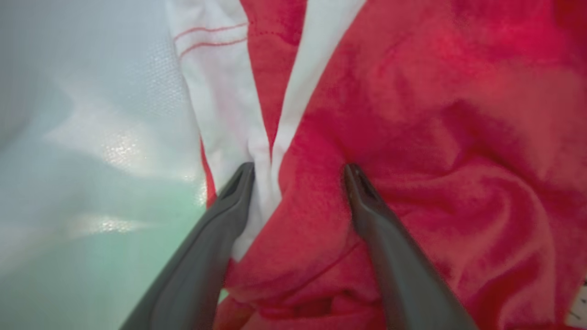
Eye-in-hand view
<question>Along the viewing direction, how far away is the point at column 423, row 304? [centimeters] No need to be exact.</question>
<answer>~5 cm</answer>
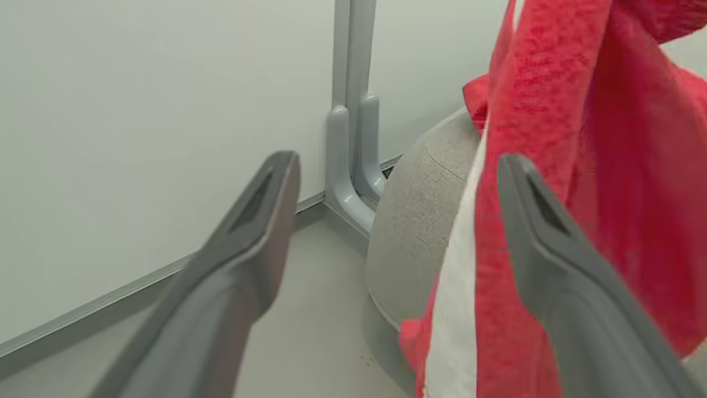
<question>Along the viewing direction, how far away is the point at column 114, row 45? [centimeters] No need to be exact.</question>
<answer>~51 cm</answer>
